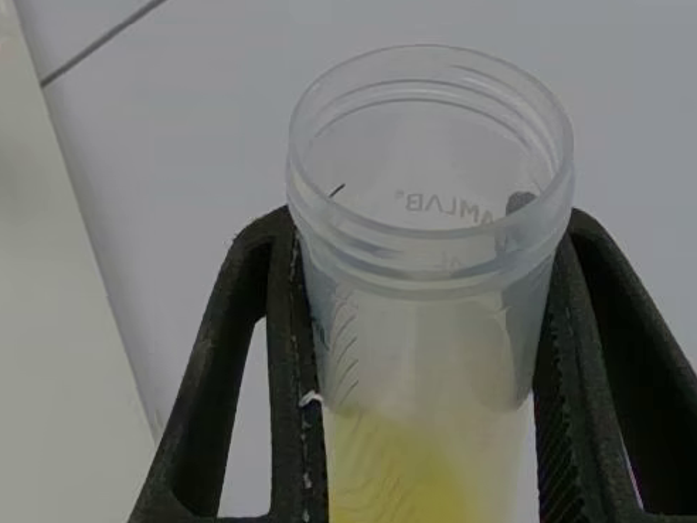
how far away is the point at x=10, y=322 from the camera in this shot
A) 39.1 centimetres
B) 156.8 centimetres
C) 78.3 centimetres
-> A
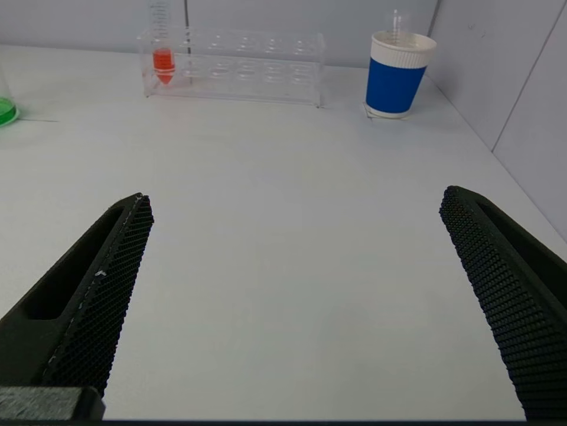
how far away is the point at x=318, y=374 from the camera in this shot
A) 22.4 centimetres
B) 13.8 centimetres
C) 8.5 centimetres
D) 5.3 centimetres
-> A
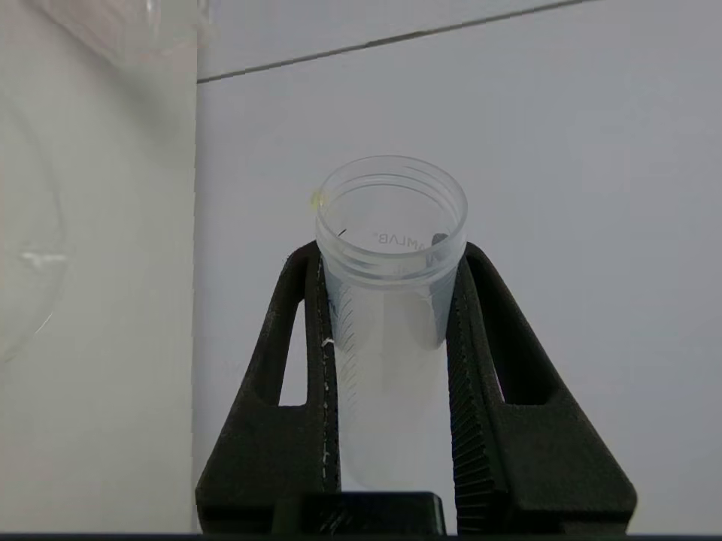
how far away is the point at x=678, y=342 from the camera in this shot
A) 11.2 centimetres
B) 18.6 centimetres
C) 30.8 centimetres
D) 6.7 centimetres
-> C
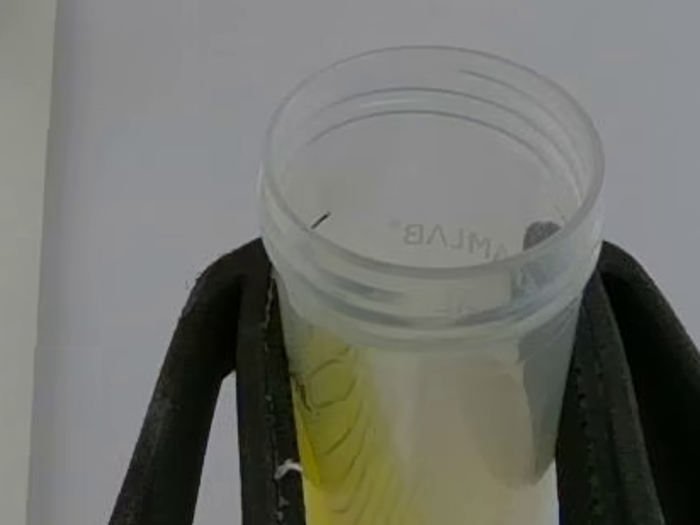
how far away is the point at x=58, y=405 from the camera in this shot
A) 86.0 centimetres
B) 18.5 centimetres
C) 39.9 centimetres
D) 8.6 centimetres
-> C
